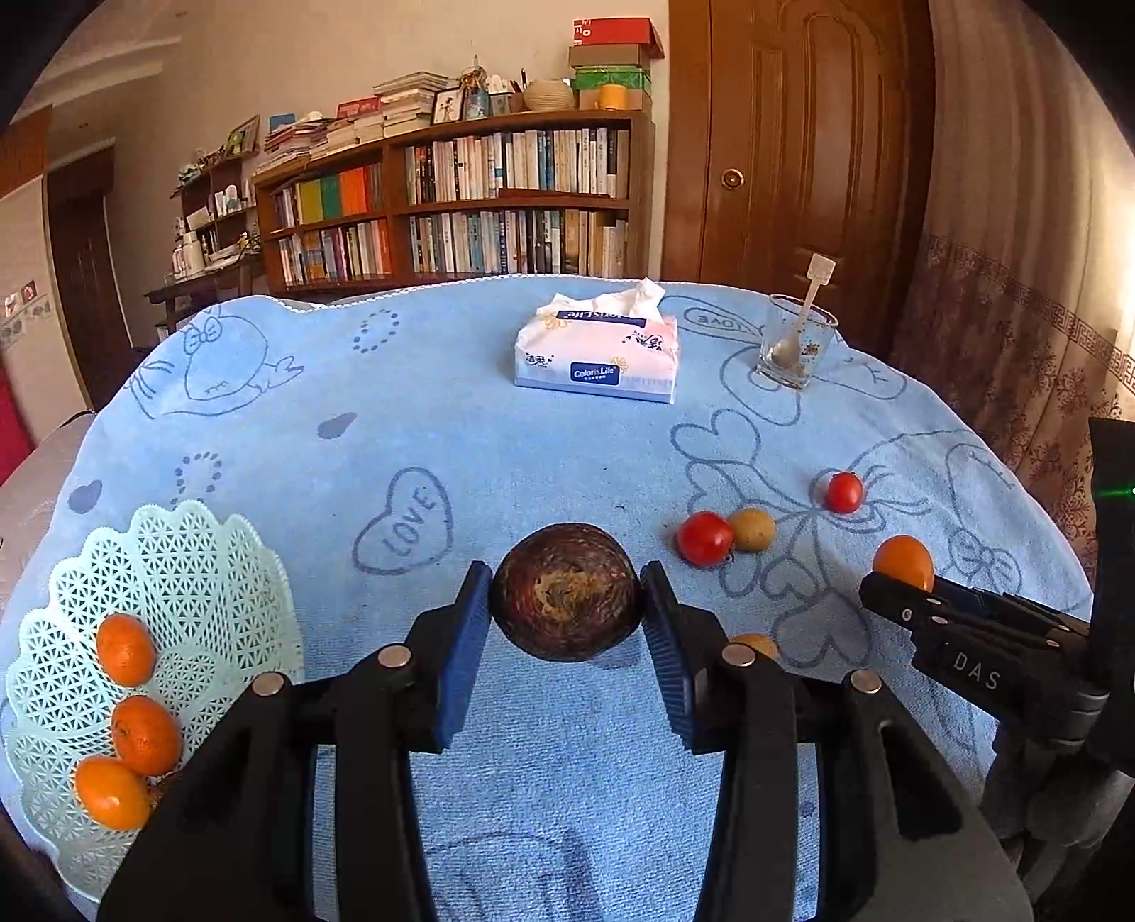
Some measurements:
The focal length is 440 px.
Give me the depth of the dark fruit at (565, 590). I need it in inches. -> 4.3 in
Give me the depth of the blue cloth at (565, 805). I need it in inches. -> 5.0 in
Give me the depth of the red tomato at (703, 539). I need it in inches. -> 8.4 in
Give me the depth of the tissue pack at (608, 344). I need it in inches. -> 12.7 in
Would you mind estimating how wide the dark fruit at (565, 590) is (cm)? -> 4.0 cm
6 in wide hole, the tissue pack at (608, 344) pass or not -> yes
